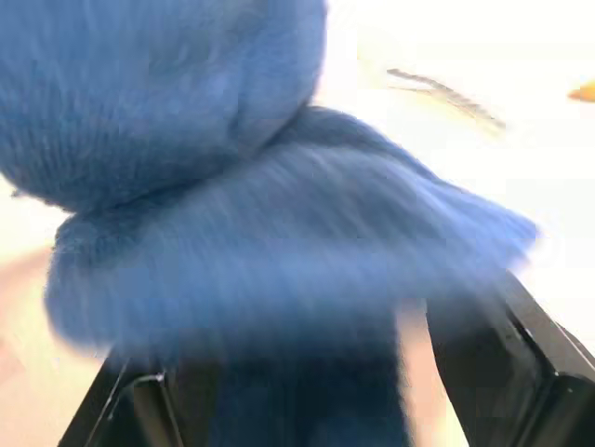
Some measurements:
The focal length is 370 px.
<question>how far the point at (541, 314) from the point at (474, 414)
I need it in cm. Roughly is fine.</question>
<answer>2 centimetres</answer>
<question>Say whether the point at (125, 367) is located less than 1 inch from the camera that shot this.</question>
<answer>nope</answer>
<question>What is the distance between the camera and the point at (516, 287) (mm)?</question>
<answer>70 millimetres</answer>
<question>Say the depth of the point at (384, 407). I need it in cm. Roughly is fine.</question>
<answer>9 centimetres</answer>
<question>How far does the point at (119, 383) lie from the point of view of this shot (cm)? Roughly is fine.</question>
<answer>6 centimetres</answer>
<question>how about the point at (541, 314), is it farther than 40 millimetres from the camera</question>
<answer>yep</answer>
